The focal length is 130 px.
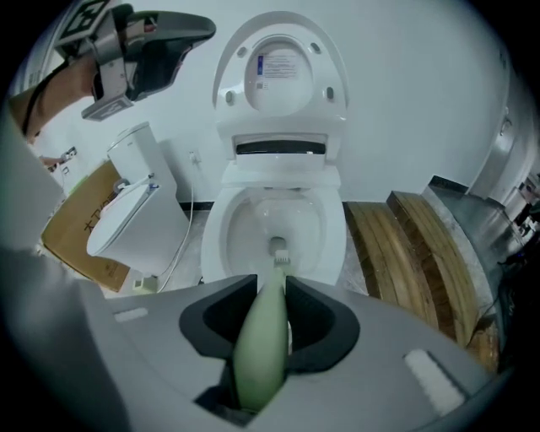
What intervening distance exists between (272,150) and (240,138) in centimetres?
11.6

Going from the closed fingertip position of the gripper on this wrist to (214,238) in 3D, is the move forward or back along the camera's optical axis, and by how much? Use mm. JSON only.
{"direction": "forward", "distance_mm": 198}

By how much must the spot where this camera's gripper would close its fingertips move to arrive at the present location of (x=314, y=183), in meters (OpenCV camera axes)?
(0.143, -0.149, 0.281)

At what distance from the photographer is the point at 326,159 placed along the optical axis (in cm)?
37.6

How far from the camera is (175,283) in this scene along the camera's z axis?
560mm

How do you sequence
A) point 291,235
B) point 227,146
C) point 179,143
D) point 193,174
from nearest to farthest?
1. point 227,146
2. point 291,235
3. point 179,143
4. point 193,174

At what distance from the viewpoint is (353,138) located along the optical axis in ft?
1.637

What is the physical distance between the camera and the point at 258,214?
0.513 metres

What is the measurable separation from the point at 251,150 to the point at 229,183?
0.134 m

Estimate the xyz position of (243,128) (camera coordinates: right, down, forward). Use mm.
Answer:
(-86, -257, 338)

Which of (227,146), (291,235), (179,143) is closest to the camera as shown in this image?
(227,146)

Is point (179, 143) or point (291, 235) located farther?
point (179, 143)

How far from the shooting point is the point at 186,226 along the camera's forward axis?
772 millimetres

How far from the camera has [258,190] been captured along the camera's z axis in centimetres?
45.3

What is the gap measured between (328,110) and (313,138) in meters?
0.095

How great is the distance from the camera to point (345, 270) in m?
0.565

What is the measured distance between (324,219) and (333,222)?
0.098 ft

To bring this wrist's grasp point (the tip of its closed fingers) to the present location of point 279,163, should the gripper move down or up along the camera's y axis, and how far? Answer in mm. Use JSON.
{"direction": "up", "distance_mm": 214}

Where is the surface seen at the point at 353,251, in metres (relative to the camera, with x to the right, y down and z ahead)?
(0.461, 0.216, 0.624)

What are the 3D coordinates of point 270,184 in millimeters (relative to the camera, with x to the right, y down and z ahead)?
(-4, -95, 409)

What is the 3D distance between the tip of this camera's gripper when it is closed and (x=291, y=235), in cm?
39.9

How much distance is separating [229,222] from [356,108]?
0.696m

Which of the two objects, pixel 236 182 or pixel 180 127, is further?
pixel 180 127

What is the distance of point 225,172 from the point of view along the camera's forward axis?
42.7cm

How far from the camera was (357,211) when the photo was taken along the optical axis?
27.87 inches

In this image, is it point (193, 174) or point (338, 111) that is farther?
point (193, 174)

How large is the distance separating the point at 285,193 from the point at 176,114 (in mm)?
675
